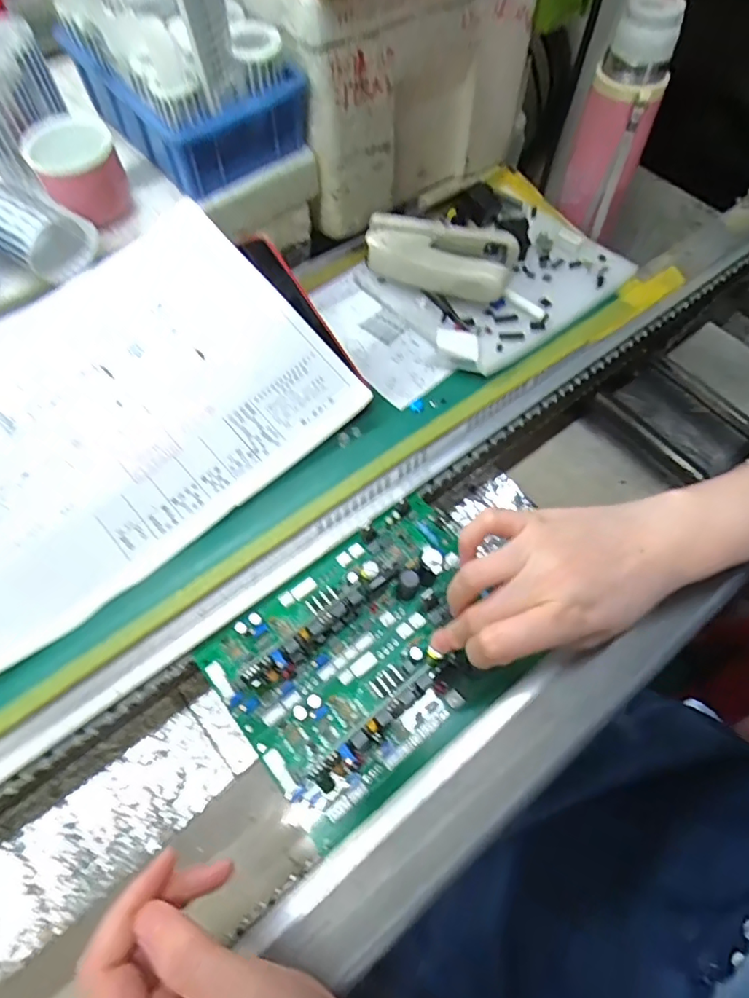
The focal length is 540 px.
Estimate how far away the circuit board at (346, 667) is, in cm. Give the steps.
Endpoints: (215, 693), (500, 484)
Physical size ≈ 20.7 cm
Size in pixels = √((500 - 215)² + (693 - 484)²) = 353 px
Distance from the camera = focal length × physical size / size in pixels = 540 × 20.7 / 353 = 31.7 cm
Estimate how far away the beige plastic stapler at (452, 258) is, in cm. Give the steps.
Endpoints: (365, 239), (517, 260)
Physical size ≈ 12.4 cm
Size in pixels = √((517 - 365)² + (260 - 239)²) = 153 px
Distance from the camera = focal length × physical size / size in pixels = 540 × 12.4 / 153 = 43.8 cm
